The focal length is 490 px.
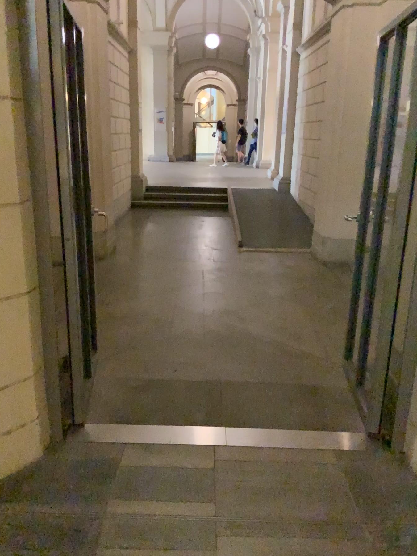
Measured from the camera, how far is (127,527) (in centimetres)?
197

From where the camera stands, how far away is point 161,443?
2.49 meters

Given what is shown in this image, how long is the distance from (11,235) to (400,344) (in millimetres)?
1882

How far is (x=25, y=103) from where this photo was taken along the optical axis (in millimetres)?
2056

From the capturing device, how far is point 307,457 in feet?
7.95

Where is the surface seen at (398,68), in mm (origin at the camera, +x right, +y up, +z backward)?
(968, 1070, -2503)

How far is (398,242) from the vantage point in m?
2.34

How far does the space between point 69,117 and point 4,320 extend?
3.09 feet

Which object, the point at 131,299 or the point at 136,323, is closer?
the point at 136,323

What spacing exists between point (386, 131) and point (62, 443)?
7.64ft

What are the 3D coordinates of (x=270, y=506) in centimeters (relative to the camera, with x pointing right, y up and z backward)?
(26, -97, -211)

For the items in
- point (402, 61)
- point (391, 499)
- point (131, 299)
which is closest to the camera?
point (391, 499)

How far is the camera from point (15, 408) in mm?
2221

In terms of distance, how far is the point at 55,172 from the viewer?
2.21m

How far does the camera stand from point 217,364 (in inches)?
132

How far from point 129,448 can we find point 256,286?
276cm

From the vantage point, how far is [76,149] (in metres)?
2.25

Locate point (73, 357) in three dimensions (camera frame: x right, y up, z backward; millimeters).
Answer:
(-690, -410, -2522)

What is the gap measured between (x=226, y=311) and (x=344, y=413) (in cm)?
169

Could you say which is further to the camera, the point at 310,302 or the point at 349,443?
the point at 310,302

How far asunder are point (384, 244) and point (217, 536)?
4.93ft

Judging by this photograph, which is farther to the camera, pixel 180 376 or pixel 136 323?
pixel 136 323

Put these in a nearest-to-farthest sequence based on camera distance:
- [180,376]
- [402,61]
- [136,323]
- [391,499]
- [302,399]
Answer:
[391,499] → [402,61] → [302,399] → [180,376] → [136,323]
